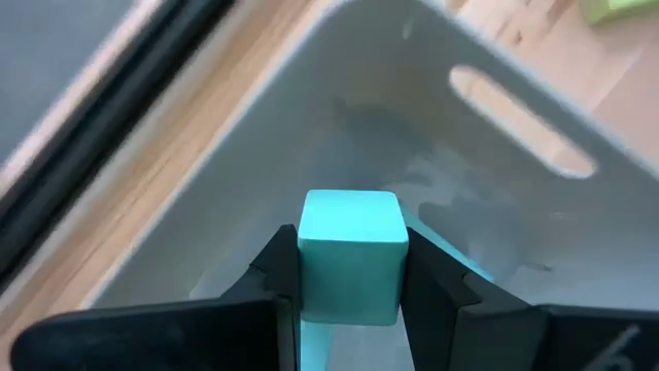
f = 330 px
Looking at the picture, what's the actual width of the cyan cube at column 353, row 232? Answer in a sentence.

The span of the cyan cube at column 353, row 232 from edge to edge is 2.7 centimeters.

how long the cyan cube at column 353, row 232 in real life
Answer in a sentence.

Measured along its longest side, the cyan cube at column 353, row 232 is about 4.0 centimeters.

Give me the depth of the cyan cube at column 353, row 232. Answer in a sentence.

The estimated depth of the cyan cube at column 353, row 232 from the camera is 9.0 centimeters.

